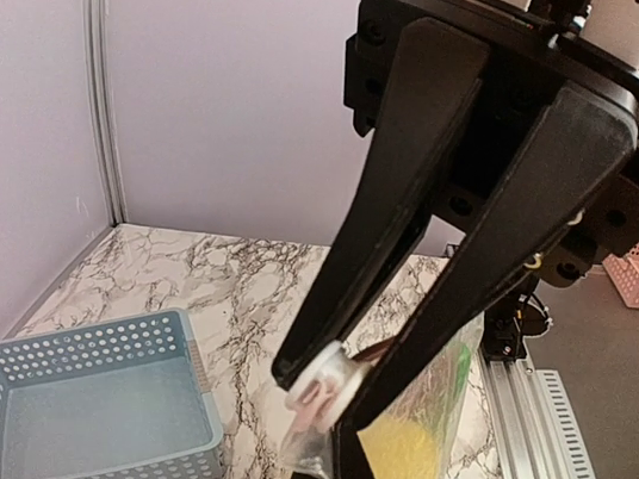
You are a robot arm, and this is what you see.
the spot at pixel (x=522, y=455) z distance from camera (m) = 0.39
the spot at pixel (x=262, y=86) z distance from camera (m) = 0.68
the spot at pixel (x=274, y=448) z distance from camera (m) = 0.41
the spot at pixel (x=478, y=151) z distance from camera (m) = 0.11
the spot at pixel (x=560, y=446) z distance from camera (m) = 0.40
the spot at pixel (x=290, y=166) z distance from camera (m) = 0.76
